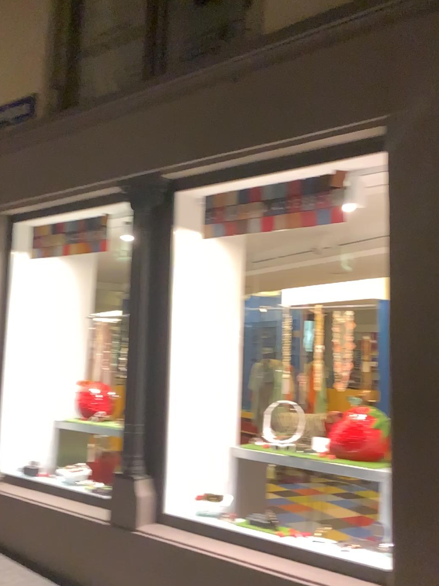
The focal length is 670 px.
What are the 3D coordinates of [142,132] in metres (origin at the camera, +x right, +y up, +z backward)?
(-0.53, 1.09, -4.50)

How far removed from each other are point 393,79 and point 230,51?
116cm

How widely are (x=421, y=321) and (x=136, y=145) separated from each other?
2386mm

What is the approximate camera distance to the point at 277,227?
12.8ft

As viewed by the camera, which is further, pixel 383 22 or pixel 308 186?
pixel 308 186

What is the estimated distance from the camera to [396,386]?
310cm

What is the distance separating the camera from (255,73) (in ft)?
12.6

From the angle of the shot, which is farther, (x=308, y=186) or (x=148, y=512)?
(x=148, y=512)

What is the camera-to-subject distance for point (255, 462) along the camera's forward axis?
4471 millimetres

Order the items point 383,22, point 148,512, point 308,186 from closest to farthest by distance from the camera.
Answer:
point 383,22 < point 308,186 < point 148,512

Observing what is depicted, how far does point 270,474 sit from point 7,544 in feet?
7.10

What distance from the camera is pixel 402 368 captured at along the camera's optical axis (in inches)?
122

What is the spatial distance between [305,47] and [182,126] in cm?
99

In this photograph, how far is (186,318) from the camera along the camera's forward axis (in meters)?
4.69

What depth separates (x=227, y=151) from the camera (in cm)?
397

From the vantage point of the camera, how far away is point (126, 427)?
4.50 m

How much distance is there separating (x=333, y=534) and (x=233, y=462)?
1.16m

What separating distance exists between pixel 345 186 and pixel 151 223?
1427 mm

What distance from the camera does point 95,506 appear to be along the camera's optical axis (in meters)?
4.74

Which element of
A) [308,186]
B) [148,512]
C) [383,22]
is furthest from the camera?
[148,512]

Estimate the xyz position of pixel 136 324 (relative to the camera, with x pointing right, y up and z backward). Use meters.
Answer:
(-0.56, -0.21, -4.54)

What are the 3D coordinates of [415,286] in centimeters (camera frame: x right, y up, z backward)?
(91, 3, -309)
